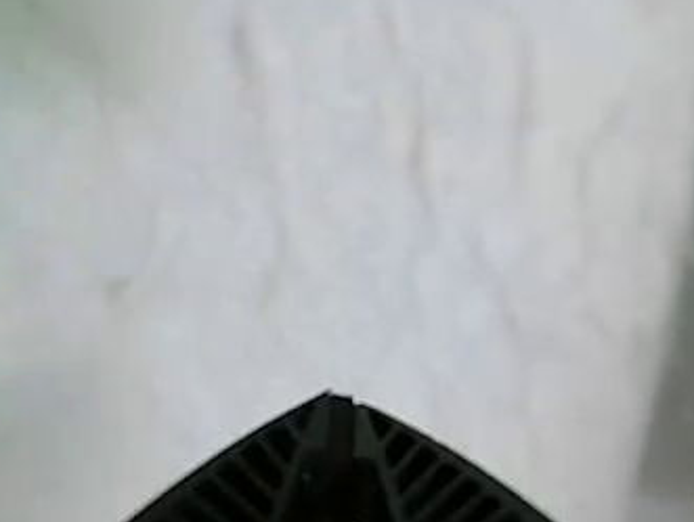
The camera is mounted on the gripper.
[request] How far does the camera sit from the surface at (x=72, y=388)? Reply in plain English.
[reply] The surface at (x=72, y=388) sits about 8.1 inches away.
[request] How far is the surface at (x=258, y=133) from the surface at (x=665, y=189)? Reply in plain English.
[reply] Roughly 3.2 inches.
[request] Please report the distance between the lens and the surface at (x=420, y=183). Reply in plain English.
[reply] 7.4 inches, roughly.
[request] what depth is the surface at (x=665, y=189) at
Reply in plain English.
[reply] It's 7.4 inches away.
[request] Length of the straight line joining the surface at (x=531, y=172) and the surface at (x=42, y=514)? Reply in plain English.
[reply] Around 5.1 inches.
